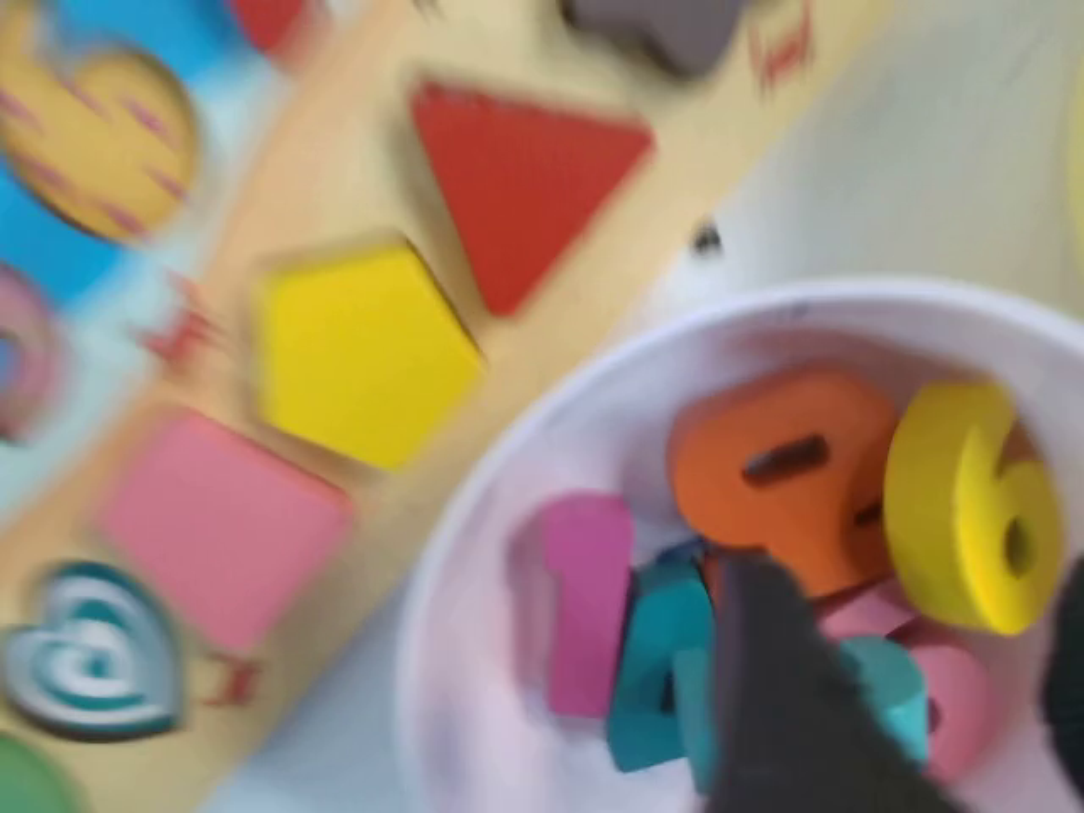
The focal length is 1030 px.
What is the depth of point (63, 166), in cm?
16.6
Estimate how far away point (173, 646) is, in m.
0.19
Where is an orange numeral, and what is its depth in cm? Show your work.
Location: (783, 473)
Endpoints: (670, 474), (881, 484)
Size in pixels = √((881 − 670)² + (484 − 474)²) = 211 px
True size ≈ 3.5 cm
Depth = focal length × true size ÷ size in pixels = 1030 × 3.5 ÷ 211 = 17.1 cm
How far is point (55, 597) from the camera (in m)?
0.19
